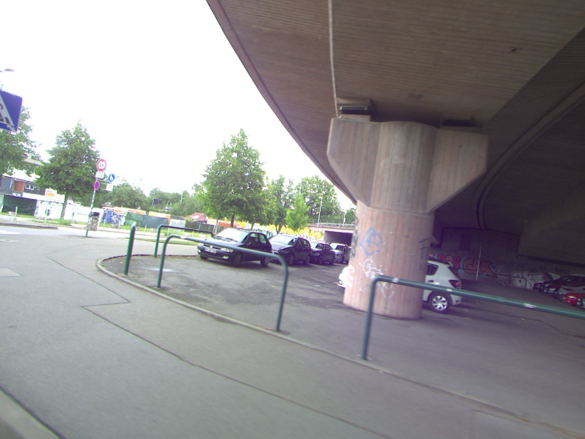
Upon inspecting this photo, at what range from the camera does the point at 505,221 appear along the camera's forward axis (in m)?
32.4

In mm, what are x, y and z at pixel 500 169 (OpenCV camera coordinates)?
(10690, -2480, 18147)

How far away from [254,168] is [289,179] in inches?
1667

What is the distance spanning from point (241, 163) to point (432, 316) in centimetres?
2197

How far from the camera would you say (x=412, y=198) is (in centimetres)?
838

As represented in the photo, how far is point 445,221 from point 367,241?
32120 millimetres

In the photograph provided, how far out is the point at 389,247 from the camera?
8374 mm

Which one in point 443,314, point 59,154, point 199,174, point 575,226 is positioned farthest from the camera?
point 59,154

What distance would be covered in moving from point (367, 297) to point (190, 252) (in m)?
9.29

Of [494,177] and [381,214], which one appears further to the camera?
[494,177]

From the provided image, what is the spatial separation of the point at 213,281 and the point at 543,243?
2762 centimetres

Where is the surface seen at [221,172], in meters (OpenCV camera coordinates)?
(-5.66, -3.64, 29.39)

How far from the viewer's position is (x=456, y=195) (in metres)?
8.43

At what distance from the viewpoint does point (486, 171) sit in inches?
328

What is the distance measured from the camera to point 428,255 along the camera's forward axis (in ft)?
28.3

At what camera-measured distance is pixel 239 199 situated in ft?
91.5

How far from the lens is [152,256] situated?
39.4ft

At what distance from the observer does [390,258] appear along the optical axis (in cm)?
836

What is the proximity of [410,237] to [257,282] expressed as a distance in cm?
434

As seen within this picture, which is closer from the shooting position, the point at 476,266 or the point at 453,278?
the point at 453,278

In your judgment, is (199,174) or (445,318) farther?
(199,174)

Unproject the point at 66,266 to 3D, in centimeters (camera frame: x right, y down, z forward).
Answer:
(-495, 100, 812)

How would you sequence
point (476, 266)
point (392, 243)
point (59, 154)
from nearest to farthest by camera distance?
point (392, 243), point (59, 154), point (476, 266)
